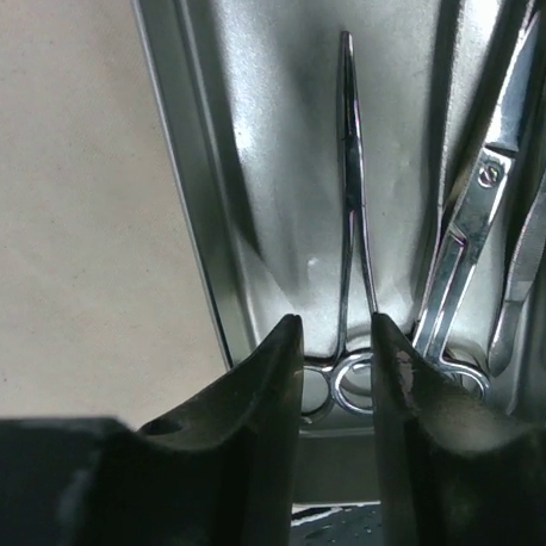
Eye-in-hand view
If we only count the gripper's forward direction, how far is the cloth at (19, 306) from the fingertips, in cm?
To be level with the cloth at (19, 306), the gripper must still advance 0.9 centimetres.
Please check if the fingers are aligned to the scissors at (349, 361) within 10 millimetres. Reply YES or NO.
NO
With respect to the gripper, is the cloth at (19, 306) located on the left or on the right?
The cloth at (19, 306) lies to the gripper's left.
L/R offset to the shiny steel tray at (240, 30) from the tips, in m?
With respect to the gripper tips, the lateral displacement of the shiny steel tray at (240, 30) is 0.021 metres left.
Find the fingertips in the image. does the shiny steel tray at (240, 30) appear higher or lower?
The shiny steel tray at (240, 30) is higher in the image.
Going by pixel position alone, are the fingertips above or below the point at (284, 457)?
In the camera image, the fingertips are above the point at (284, 457).
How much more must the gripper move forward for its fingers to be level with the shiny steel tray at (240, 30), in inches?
The forward offset of the shiny steel tray at (240, 30) from the gripper's fingertips along the gripper's axis is 1.4 inches.
